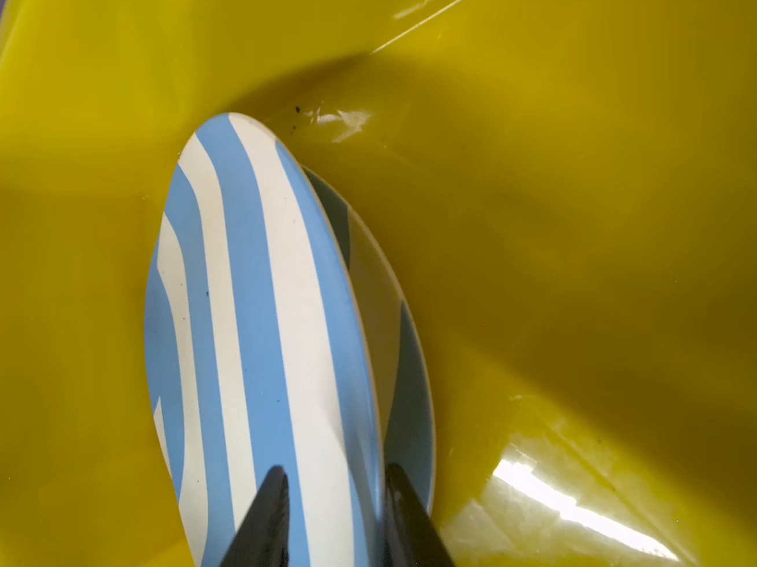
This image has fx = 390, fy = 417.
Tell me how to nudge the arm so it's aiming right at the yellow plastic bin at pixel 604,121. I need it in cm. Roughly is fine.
right: 7cm, up: 7cm
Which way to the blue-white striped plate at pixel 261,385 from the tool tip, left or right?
left
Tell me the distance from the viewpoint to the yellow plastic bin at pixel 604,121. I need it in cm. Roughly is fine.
about 10cm
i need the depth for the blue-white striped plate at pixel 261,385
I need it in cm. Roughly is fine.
about 14cm
